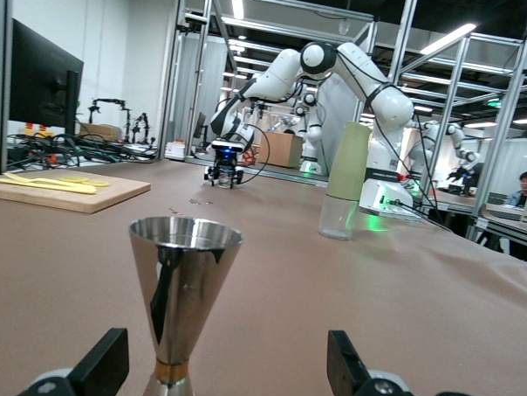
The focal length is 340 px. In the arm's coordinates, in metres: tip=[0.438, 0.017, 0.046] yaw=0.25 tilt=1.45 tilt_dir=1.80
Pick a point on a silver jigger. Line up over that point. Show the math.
Silver jigger: at (184, 254)
Going straight down, the gripper lands at: (229, 336)
Gap right in the picture ≈ -0.021 m
Gap up in the picture ≈ -0.037 m, ignoring height (the point only appears above the landing spot because of the viewpoint)
Picture right, in the arm's axes = (cos(yaw), sin(yaw)) = (cos(0.25), sin(0.25)) = (0.969, 0.247)
Picture up, in the arm's axes = (-sin(yaw), cos(yaw)) = (-0.247, 0.969)
Move = gap right × picture right + gap up × picture up = -0.021 × (0.969, 0.247) + (-0.037) × (-0.247, 0.969) = (-0.011, -0.041) m
Target = tip + move = (0.438, 0.017) + (-0.011, -0.041) = (0.427, -0.024) m
Distance to move = √((-0.011)² + (-0.041)²) = 0.042 m
Lined up before moving (within 0.02 m)? 0.042 ≥ 0.02, so no
